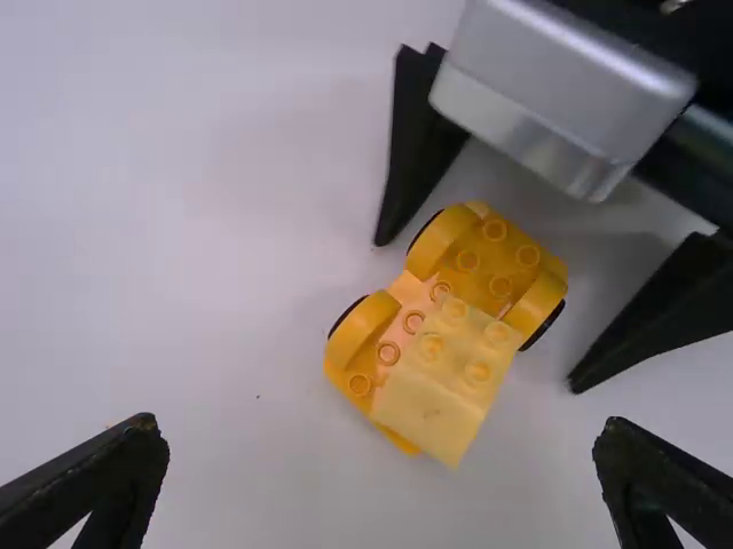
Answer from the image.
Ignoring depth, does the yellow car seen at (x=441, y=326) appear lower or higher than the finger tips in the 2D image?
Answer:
In the 2D image, the yellow car seen at (x=441, y=326) appears higher than the finger tips.
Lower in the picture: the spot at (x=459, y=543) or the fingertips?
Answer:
In the picture, the spot at (x=459, y=543) appears lower than the fingertips.
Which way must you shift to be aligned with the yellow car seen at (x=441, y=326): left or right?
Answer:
To grasp the yellow car seen at (x=441, y=326), the jaws have to slide right.
